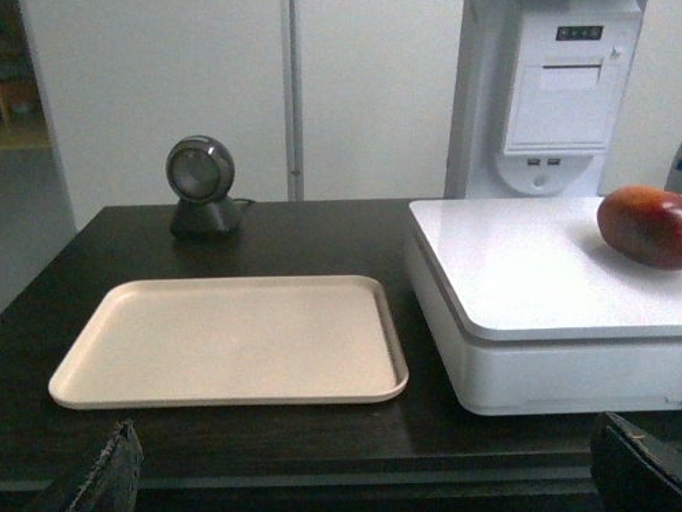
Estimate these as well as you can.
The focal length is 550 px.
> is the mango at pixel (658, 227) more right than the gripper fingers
yes
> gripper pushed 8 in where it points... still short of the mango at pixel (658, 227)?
yes
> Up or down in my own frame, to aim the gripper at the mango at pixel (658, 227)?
down
